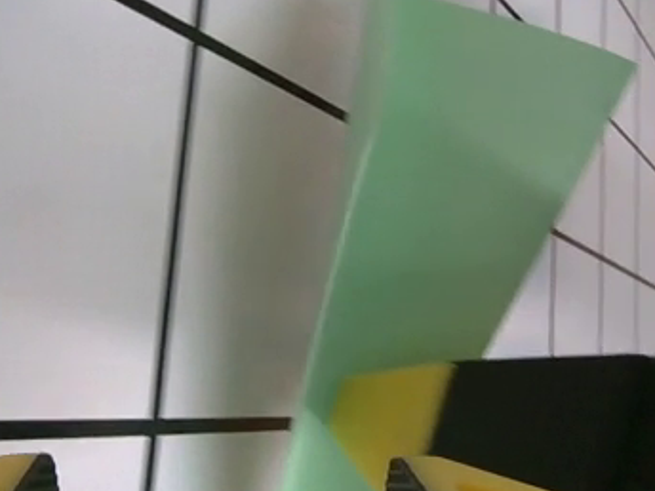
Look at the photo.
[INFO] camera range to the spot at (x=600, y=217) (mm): 531
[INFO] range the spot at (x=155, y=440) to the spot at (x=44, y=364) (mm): 39
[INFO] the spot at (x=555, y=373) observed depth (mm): 158
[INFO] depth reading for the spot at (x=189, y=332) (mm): 190
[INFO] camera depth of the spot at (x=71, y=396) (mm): 158
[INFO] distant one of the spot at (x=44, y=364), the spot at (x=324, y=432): spot at (x=324, y=432)
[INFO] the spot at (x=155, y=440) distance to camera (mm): 179
